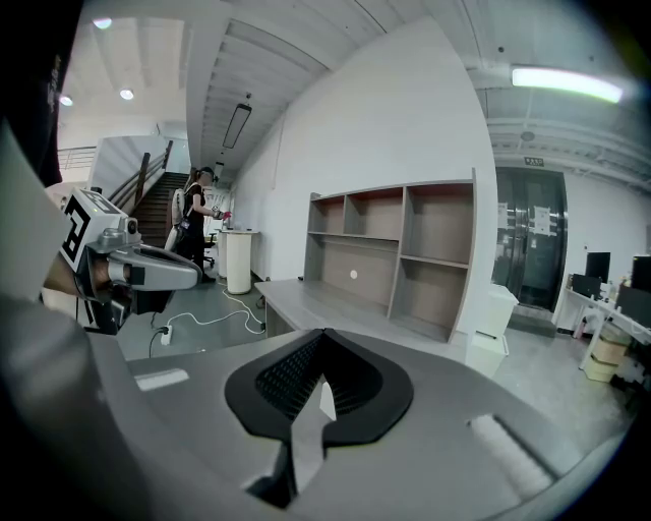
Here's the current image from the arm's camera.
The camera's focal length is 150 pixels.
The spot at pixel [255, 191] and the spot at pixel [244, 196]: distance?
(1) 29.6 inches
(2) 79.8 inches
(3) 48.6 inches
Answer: 1
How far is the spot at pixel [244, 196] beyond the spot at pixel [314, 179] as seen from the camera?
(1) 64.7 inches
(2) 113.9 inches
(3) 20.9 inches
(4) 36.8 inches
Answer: 1
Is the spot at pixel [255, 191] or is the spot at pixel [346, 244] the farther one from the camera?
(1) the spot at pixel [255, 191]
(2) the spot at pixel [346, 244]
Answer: 1
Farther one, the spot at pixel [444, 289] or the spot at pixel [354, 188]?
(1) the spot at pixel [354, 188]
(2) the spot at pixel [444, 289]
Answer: 1
